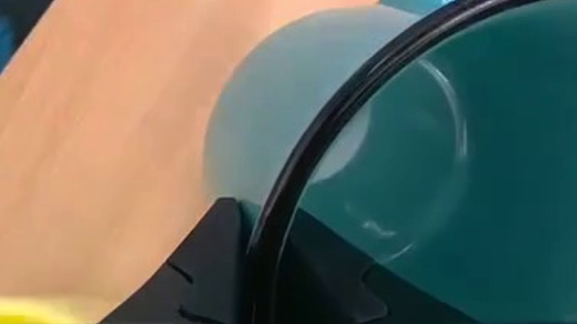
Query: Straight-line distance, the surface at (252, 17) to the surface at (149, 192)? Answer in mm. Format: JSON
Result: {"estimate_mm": 97}
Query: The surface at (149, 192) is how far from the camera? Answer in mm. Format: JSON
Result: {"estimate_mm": 203}
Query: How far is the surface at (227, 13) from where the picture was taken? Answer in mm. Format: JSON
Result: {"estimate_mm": 232}
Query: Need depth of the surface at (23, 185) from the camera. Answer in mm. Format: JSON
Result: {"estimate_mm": 191}
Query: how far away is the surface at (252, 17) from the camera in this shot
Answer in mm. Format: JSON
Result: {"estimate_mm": 235}
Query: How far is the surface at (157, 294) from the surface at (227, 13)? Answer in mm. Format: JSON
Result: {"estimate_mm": 191}
